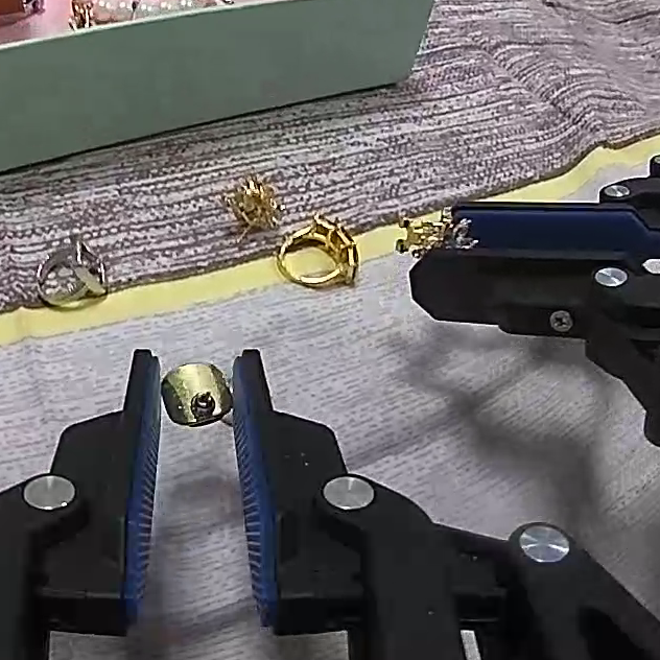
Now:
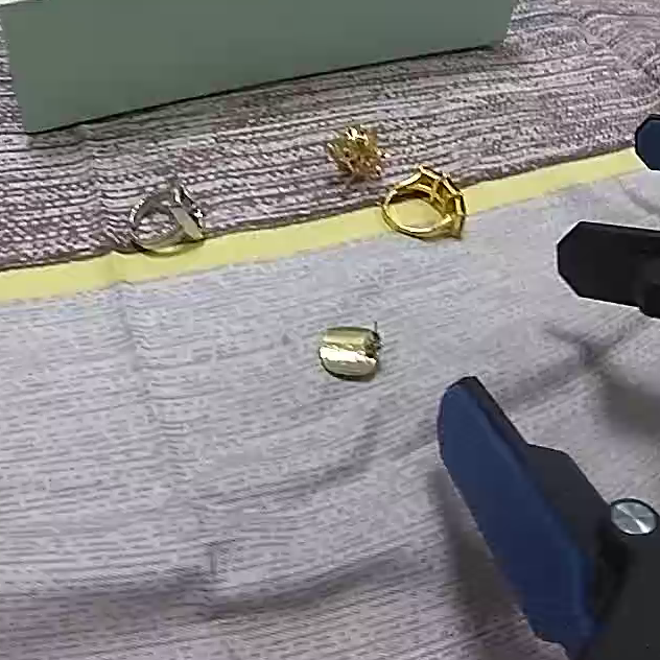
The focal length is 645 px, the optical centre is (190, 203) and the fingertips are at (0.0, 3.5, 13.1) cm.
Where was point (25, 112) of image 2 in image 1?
out of view
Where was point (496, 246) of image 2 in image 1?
[388, 293]
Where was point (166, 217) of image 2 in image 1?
[70, 272]
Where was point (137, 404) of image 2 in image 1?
[46, 455]
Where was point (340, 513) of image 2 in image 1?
[233, 553]
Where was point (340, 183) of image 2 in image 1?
[238, 233]
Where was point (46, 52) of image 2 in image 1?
out of view
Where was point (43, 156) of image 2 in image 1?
out of view
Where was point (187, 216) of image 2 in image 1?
[89, 272]
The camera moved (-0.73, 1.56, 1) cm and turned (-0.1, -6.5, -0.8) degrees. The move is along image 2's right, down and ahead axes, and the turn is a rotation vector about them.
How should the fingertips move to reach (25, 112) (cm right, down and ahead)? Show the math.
Same point in image 1: out of view, so can't triangulate
Estimated depth: about 19.6 cm
Right of the camera: about -5.2 cm
Down from the camera: about -2.9 cm
Offset = (right, down, depth) - fingertips = (-5.2, -2.9, 19.6) - (0.0, 3.5, 13.1) = (-5.2, -6.4, 6.5) cm
Between the fingers? no
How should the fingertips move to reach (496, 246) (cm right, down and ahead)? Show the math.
Same point in image 1: (388, 293)
Lens distortion: significant, but it mostly cancels in the depth
With the camera's turn undone = (388, 293) rotated by (0.1, 6.5, 0.8) degrees = (470, 299)
Disparity in y = 299 - 246 = 53 px
Pixels from centre = 299 - 203 = 96 px
Depth = (focal length * move down - pixels from centre * move ahead) / disparity = (645 * 1.56 - 96 * 1) / 53 = (1006.2 - 96) / 53 = 910.2 / 53 = 17.2 cm
Right of the camera: about 8.9 cm
Down from the camera: about 1.3 cm
Offset = (right, down, depth) - fingertips = (8.9, 1.3, 17.2) - (0.0, 3.5, 13.1) = (8.9, -2.2, 4.1) cm
Between the fingers? no
